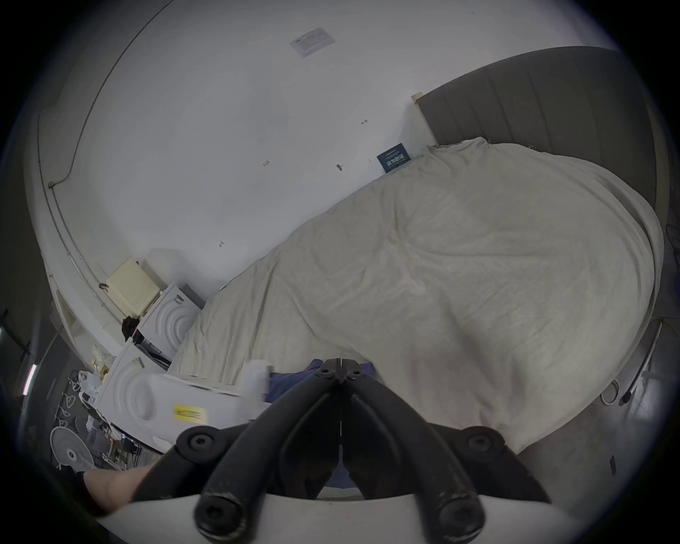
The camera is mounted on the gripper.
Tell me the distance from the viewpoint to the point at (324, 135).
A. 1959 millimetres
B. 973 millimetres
B
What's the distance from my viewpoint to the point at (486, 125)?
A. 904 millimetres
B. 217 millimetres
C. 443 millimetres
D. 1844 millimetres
C
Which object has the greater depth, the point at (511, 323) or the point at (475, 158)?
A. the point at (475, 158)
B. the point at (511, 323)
A
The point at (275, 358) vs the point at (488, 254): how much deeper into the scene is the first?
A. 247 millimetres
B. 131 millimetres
B
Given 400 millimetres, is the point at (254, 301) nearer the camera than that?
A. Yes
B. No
B
